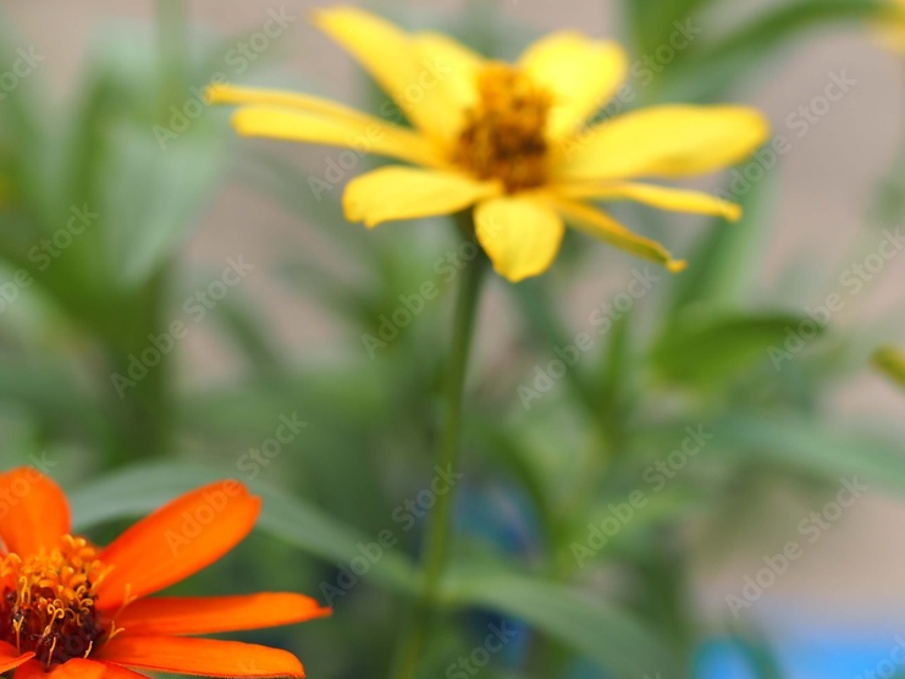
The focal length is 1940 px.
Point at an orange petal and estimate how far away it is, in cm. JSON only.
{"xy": [216, 613], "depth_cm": 13.8}
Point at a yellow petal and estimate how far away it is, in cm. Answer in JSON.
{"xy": [338, 133], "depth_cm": 15.7}
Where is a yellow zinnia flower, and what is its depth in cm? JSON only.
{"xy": [507, 139], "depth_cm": 17.0}
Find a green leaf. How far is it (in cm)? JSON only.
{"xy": [272, 514], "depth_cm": 16.3}
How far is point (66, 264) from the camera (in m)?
0.220
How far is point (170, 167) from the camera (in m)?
0.206
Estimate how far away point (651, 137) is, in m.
0.173
